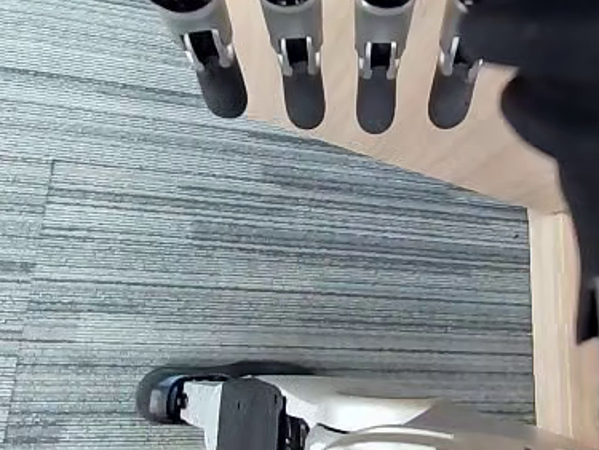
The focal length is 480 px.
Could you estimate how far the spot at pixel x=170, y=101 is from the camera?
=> 59.6 centimetres
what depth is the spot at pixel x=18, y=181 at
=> 56.2 centimetres
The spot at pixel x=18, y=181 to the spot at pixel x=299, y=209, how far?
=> 29.8 centimetres
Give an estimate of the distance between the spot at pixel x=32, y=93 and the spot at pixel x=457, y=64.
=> 57.1 centimetres
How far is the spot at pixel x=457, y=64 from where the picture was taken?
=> 12.8 centimetres
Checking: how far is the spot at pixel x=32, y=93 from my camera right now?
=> 58.0 centimetres
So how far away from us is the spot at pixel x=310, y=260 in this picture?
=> 58.2 centimetres
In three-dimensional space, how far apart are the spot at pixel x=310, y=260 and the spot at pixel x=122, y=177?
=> 23.0 centimetres
